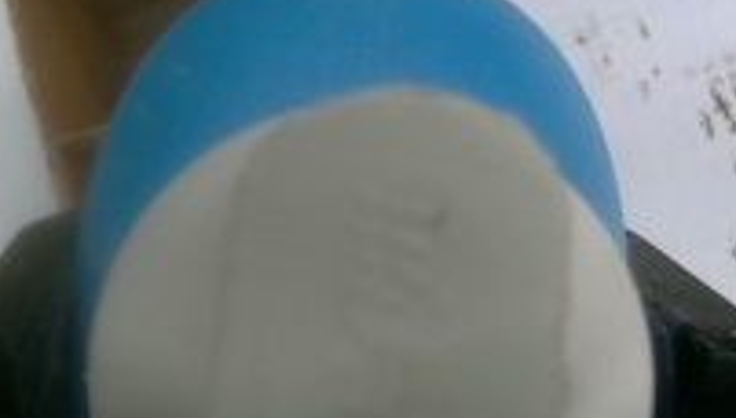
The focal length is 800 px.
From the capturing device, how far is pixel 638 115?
45.0 centimetres

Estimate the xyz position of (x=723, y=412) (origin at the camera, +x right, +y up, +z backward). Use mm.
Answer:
(33, -19, -79)

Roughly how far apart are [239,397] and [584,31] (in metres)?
0.422

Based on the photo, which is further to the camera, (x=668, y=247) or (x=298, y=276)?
(x=668, y=247)

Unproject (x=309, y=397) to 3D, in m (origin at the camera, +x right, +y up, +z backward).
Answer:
(-0.005, -0.015, -0.063)

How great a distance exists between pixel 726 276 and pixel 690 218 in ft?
0.116

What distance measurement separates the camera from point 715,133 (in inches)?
17.67

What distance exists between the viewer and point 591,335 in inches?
2.63

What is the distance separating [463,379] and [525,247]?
1.2 cm

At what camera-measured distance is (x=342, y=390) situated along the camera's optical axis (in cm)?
6.3

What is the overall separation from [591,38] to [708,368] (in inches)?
15.65

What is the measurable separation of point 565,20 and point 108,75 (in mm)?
245

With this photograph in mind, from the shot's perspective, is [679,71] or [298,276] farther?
[679,71]

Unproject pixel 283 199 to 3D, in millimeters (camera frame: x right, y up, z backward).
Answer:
(-7, 1, -64)

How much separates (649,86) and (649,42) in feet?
0.076

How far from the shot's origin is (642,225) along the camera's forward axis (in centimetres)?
44.8

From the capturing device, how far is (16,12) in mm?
291

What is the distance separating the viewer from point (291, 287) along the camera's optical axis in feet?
0.208

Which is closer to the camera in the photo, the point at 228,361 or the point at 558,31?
the point at 228,361

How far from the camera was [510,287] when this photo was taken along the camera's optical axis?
65 millimetres

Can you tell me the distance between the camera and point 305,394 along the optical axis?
0.063 metres
